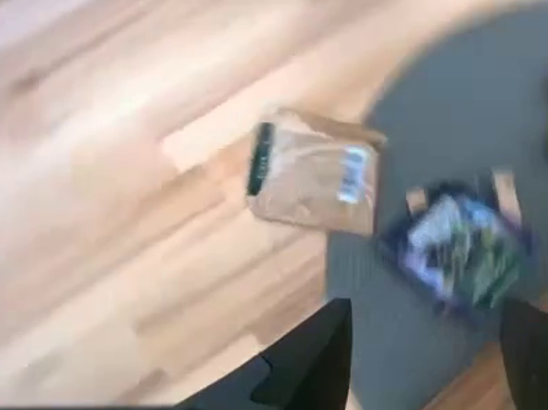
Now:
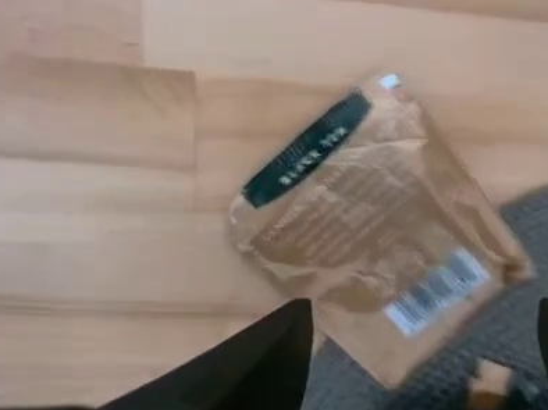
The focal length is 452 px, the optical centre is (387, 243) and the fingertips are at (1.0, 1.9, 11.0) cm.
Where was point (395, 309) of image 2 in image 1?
[340, 194]
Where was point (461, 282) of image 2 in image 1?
[358, 163]
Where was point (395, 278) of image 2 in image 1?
[332, 182]
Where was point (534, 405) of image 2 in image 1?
[441, 189]
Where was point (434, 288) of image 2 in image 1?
[349, 173]
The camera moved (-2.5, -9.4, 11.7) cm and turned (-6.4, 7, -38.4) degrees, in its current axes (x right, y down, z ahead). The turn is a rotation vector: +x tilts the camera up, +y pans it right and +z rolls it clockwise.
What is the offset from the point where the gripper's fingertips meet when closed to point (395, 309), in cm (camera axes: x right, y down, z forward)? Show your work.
In image 1: (340, 194)
Lens distortion: small
With the camera's turn undone = (340, 194) rotated by (6.4, -7, 38.4) degrees = (345, 107)
Disparity in y = 107 - 309 = -202 px
Pixels from centre = 107 - 243 = -136 px
Depth = (focal length * move down - pixels from centre * move ahead) / disparity = (452 * (-9.4) - (-136) * 11.7) / (-202) = (-4248.8 - (-1591.2)) / (-202) = -2657.6 / (-202) = 13.2 cm
Right of the camera = (x - centre x) * depth / focal length = (395 - 387) * 13.2 / 452 = 0.2 cm
Down from the camera = (y - centre y) * depth / focal length = (309 - 243) * 13.2 / 452 = 1.9 cm
From the fingertips = (right, down, depth) - fingertips = (0.2, 1.9, 13.2) - (1.0, 1.9, 11.0) = (-0.8, 0.0, 2.2) cm
Between the fingers? no
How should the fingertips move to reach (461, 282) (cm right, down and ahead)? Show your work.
In image 1: (358, 163)
Lens distortion: small
With the camera's turn undone = (358, 163) rotated by (6.4, -7, 38.4) degrees = (380, 94)
Disparity in y = 94 - 282 = -188 px
Pixels from centre = 94 - 243 = -149 px
Depth = (focal length * move down - pixels from centre * move ahead) / disparity = (452 * (-9.4) - (-149) * 11.7) / (-188) = (-4248.8 - (-1743.3)) / (-188) = -2505.5 / (-188) = 13.3 cm
Right of the camera = (x - centre x) * depth / focal length = (461 - 387) * 13.3 / 452 = 2.2 cm
Down from the camera = (y - centre y) * depth / focal length = (282 - 243) * 13.3 / 452 = 1.1 cm
From the fingertips = (right, down, depth) - fingertips = (2.2, 1.1, 13.3) - (1.0, 1.9, 11.0) = (1.2, -0.8, 2.3) cm
Between the fingers? no
